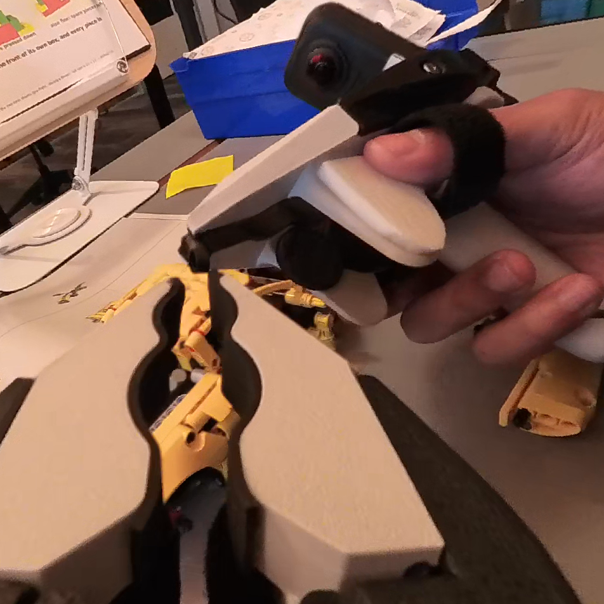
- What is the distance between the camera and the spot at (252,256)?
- 17.7 centimetres, roughly.
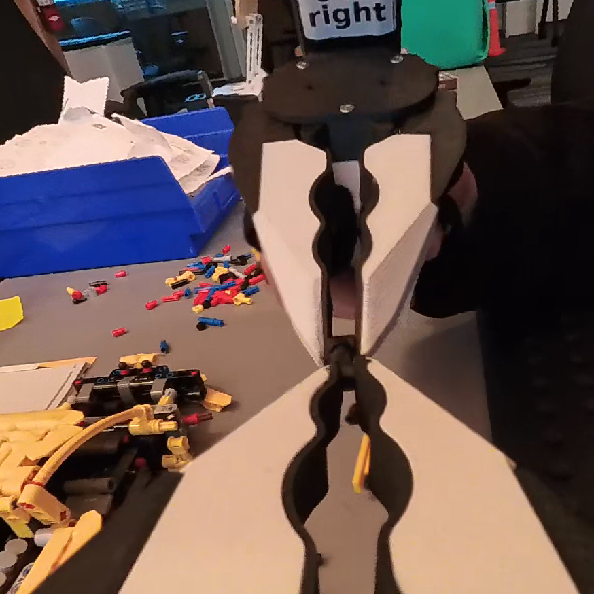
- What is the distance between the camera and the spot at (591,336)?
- 30.5 centimetres, roughly.
